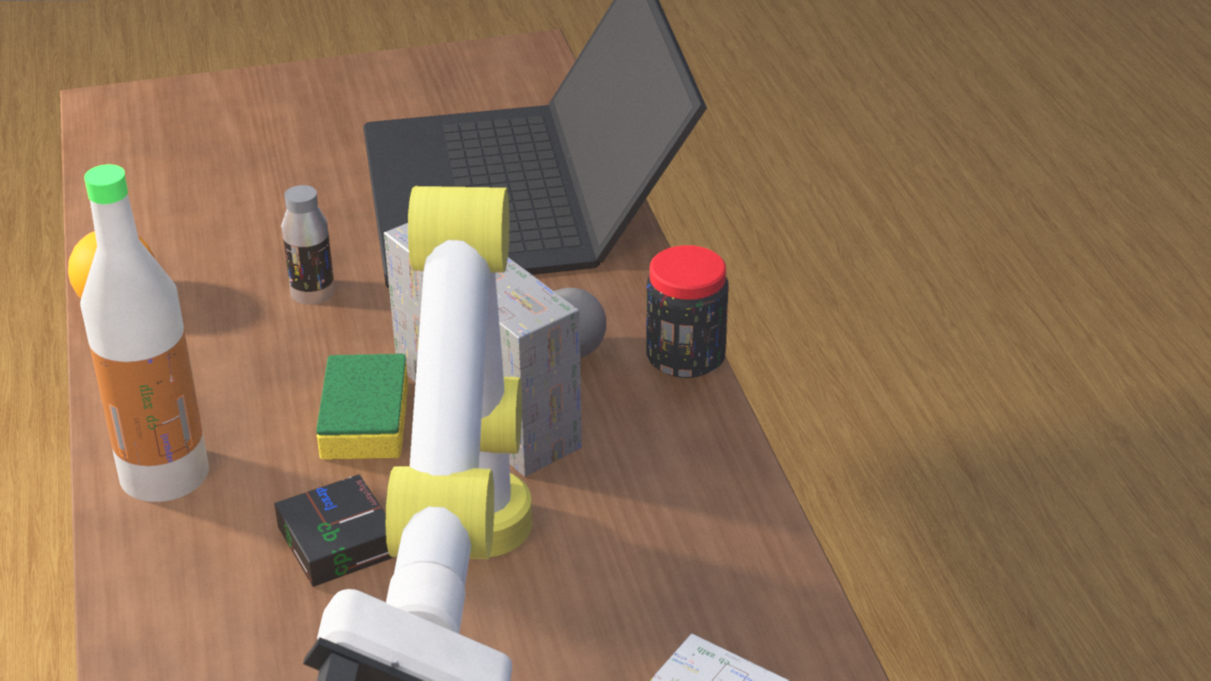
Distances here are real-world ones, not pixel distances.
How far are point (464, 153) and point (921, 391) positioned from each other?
1.335m

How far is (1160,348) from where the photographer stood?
3.172 m

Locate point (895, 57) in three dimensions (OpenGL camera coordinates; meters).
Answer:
(0.640, 0.625, -4.025)

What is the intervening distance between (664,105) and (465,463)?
671mm

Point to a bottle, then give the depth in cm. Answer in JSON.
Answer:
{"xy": [307, 247], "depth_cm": 173.3}

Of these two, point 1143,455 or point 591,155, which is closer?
point 591,155

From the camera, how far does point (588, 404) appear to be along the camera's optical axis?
5.403 ft

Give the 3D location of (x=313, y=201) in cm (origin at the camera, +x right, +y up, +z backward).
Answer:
(-27.5, 13.1, -171.8)

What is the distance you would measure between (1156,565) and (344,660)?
1.940 metres

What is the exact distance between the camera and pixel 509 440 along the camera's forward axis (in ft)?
4.654

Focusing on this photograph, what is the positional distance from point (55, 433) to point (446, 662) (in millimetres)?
2070

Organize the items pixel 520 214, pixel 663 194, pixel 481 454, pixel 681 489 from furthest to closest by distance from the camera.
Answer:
1. pixel 663 194
2. pixel 520 214
3. pixel 681 489
4. pixel 481 454

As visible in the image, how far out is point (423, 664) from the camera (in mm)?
1093

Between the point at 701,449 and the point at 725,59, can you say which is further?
the point at 725,59

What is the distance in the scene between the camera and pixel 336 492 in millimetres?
1511

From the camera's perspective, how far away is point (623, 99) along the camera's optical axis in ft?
6.178

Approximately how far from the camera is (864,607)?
8.776 feet

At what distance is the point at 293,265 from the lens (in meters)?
1.749
